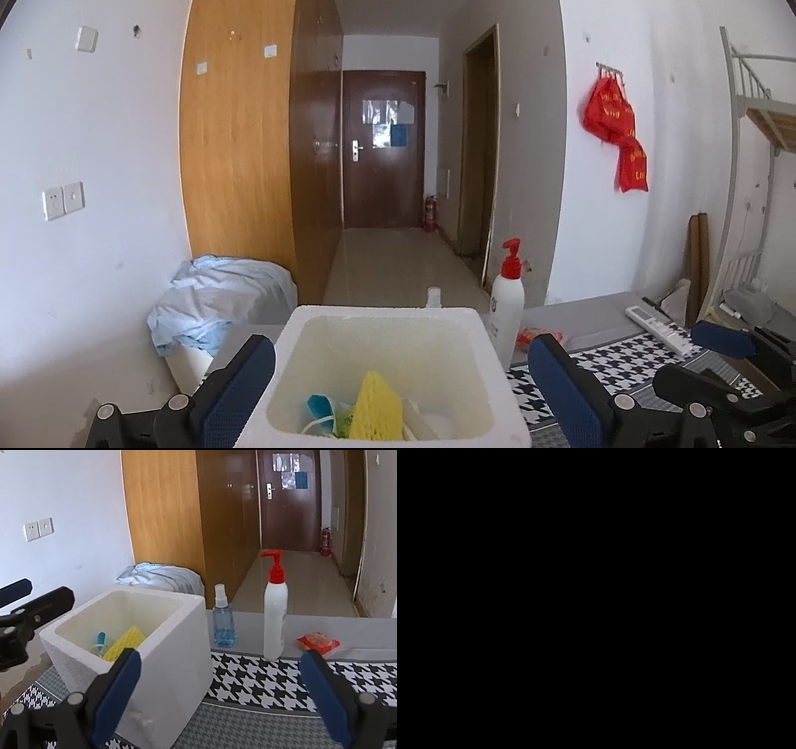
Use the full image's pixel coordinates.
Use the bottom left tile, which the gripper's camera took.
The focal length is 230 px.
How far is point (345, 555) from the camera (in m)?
2.507
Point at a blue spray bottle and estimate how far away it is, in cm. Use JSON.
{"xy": [224, 624], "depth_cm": 44.8}
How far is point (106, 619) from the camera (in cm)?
33.8
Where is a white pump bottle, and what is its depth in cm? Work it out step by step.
Location: (274, 610)
Endpoints: (263, 605), (287, 604)
Size in the image = sqrt((287 - 263)**2 + (605 - 604)**2) = 24 px
Physical size ~ 4.0 cm
Depth = focal length * physical size / size in the image = 230 * 4.0 / 24 = 38.3 cm
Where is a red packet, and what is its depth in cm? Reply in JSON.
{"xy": [317, 642], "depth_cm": 40.6}
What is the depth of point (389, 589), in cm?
121.8
